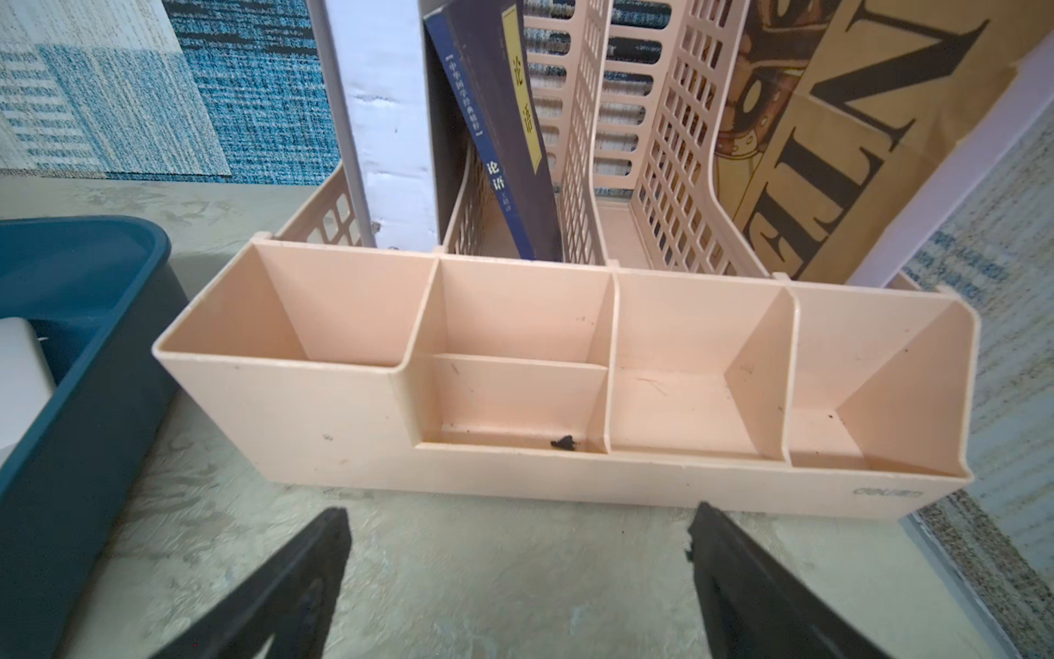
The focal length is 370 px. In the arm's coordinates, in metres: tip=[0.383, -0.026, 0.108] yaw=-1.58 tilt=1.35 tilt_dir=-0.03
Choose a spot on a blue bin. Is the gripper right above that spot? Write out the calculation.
Blue bin: pixel (89, 282)
Going straight down, the gripper lands at: (504, 640)
Gap right in the image: about -0.269 m
Gap up in the image: about 0.152 m
Image right, in the arm's axes = (cos(yaw), sin(yaw)) = (cos(-1.58), sin(-1.58)) = (-0.009, -1.000)
Image up, in the arm's axes = (-sin(yaw), cos(yaw)) = (1.000, -0.009)
Move = gap right * image right + gap up * image up = -0.269 * (-0.009, -1.000) + 0.152 * (1.000, -0.009) = (0.154, 0.268) m
New position = tip + move = (0.383, -0.026) + (0.154, 0.268) = (0.537, 0.242) m
Distance to move = sqrt(0.154^2 + 0.268^2) = 0.309 m
Lined up (within 0.02 m)? 0.309 >= 0.02, so no
